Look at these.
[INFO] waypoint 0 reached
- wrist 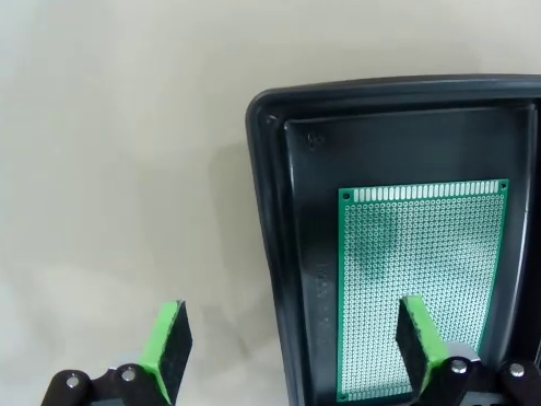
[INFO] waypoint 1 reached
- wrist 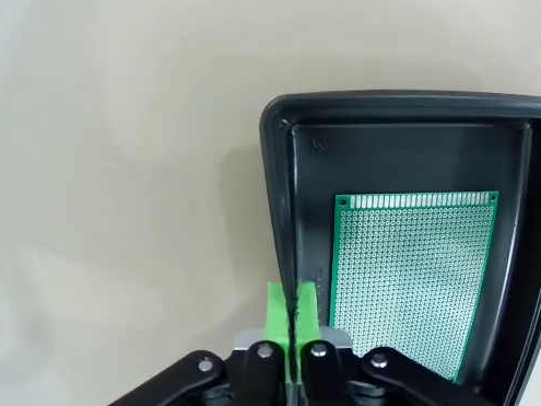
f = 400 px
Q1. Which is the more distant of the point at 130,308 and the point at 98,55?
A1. The point at 130,308.

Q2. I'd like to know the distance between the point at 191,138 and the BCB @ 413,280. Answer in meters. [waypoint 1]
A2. 0.111 meters.

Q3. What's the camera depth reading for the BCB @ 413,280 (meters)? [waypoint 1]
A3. 0.161 meters.

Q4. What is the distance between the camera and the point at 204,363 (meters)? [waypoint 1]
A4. 0.102 meters.

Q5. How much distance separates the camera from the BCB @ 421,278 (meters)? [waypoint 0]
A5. 0.172 meters.

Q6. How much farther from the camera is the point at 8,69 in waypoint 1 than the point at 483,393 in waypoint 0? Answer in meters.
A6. 0.056 meters.

